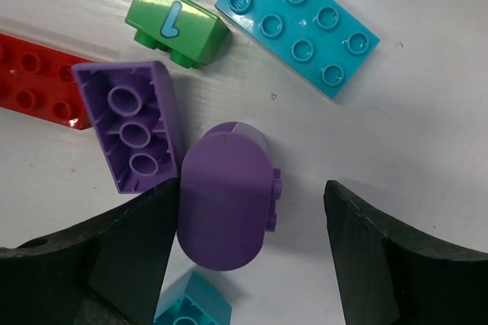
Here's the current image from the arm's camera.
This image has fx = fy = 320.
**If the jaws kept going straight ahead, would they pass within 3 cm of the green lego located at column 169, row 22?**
nope

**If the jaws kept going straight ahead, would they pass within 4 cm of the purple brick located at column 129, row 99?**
nope

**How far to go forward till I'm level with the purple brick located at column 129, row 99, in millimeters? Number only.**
22

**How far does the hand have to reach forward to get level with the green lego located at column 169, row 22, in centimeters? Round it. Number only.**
4

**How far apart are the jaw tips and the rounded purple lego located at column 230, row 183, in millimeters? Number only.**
24

